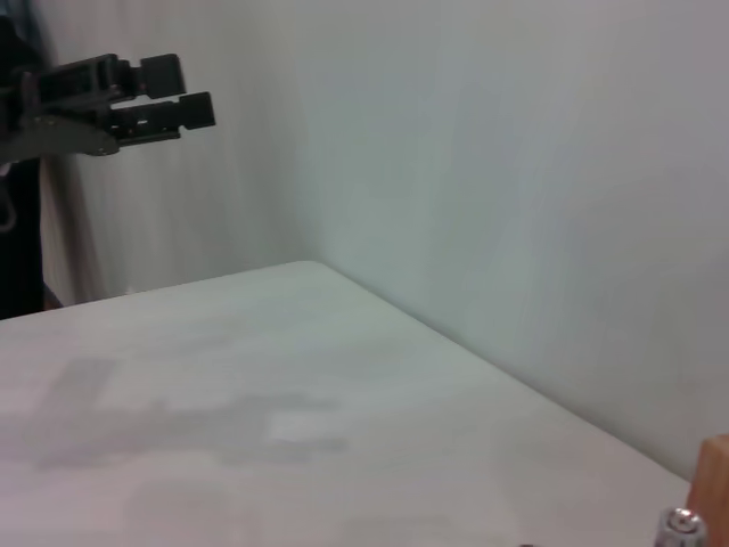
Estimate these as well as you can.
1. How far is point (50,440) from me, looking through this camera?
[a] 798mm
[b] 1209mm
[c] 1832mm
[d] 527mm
d
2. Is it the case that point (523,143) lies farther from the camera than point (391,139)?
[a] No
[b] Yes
a
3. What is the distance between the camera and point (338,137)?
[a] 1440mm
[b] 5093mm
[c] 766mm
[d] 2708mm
c
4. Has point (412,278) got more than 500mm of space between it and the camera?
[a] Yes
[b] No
a
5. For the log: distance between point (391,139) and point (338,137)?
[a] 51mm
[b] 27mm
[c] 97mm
c
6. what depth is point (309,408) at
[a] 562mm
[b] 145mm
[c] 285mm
a
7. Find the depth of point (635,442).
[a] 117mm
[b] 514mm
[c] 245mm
b
